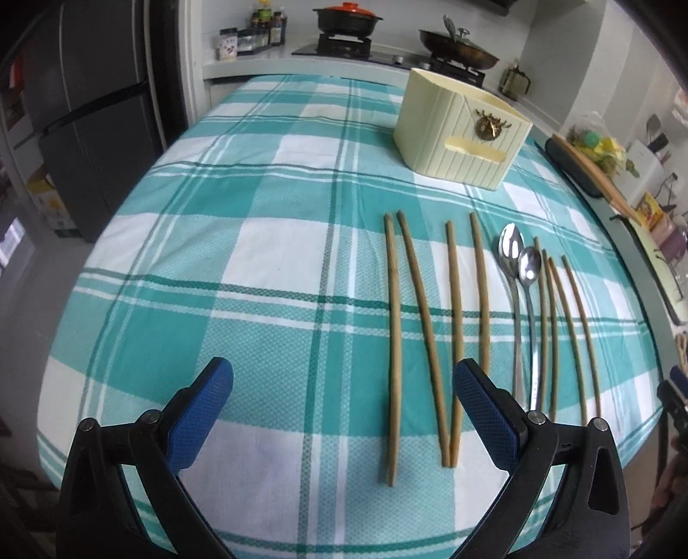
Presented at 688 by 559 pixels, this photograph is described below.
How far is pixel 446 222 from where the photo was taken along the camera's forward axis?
0.857 feet

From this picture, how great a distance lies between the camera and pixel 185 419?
0.221 ft

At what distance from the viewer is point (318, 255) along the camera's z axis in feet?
0.699

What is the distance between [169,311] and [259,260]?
8.3 centimetres

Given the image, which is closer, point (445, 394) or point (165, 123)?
point (445, 394)

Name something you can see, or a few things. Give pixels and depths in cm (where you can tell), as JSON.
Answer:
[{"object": "teal plaid tablecloth", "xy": [258, 241], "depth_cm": 21.3}, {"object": "cream utensil holder", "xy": [460, 129], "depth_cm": 24.8}, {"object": "dark refrigerator", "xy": [86, 129]}]

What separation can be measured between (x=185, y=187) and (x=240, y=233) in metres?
0.111

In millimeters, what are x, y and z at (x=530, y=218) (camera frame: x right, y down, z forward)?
(273, -95, 305)

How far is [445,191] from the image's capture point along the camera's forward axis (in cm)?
29.6

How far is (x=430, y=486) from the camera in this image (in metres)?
0.123

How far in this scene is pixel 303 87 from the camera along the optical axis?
48.0 centimetres

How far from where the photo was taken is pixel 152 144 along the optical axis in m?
0.602

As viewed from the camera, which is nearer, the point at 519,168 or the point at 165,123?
the point at 519,168

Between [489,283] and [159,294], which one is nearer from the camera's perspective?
[159,294]

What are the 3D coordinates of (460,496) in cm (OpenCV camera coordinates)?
(7.6, 13.7, 11.7)

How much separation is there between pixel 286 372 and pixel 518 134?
1.199 feet

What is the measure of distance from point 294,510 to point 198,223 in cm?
23.8

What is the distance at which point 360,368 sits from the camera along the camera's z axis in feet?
0.543
